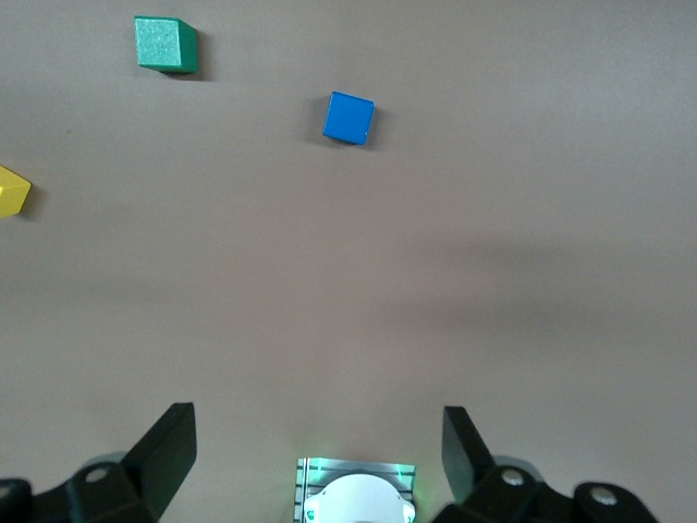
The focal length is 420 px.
In a y-up frame laid over the photo, is the y component of the offset vector from the yellow cube @ x=13, y=185 toward the green block @ x=166, y=43 negative or positive? positive
To slide the blue block @ x=350, y=113 until it touches the green block @ x=166, y=43, which way, right or left, must the blue block @ x=350, y=113 be pushed as seen in the image? left
If a horizontal line sweeps down the photo from its top edge, which would it touch first, the green block @ x=166, y=43 or the yellow cube @ x=13, y=185? the green block
Where would you grab the green block @ x=166, y=43, its left or right side, to pull it out toward the nearest side edge of the image? left
Sweeping the yellow cube @ x=13, y=185 away from the blue block @ x=350, y=113 means moving it which way in the image, right or left? left
Which of the image's two halves, right or left, should you print if you want the yellow cube @ x=13, y=185 out of the print? right
